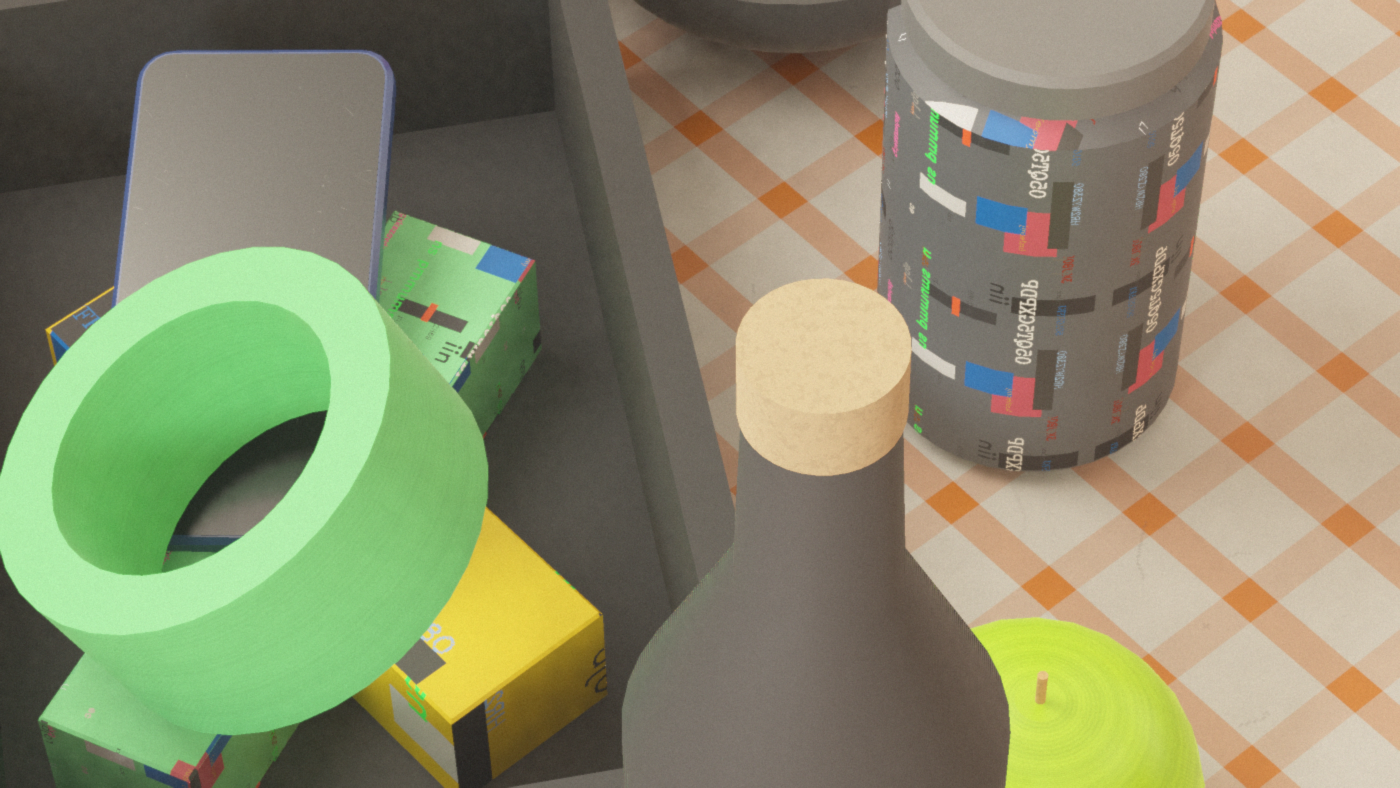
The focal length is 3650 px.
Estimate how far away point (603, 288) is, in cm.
100.2
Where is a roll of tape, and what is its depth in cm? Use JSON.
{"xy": [309, 557], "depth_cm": 82.1}
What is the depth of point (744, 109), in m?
1.071
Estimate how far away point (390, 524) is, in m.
0.835
